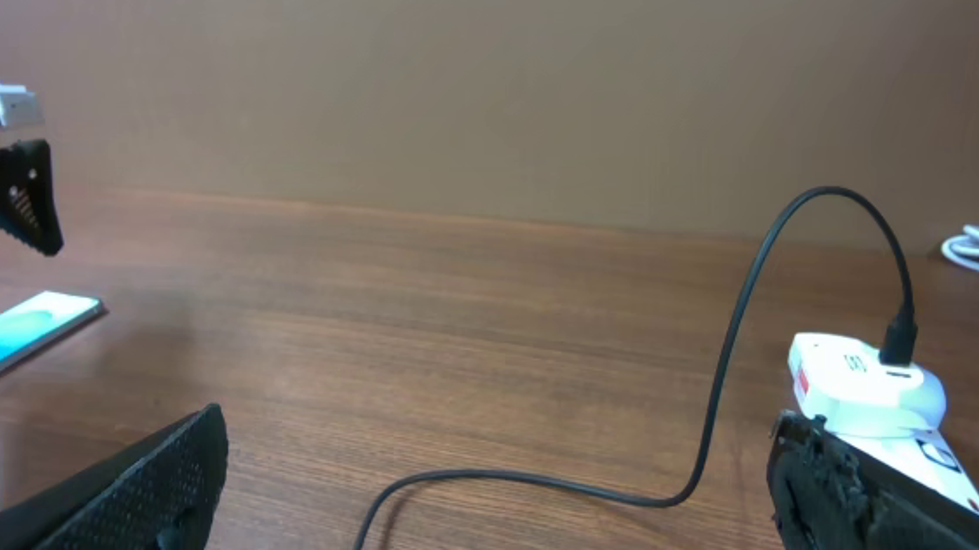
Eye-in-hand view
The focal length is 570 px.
axial distance tip to the white adapter at (878, 401)	17 centimeters
left or right the white adapter at (878, 401)	Right
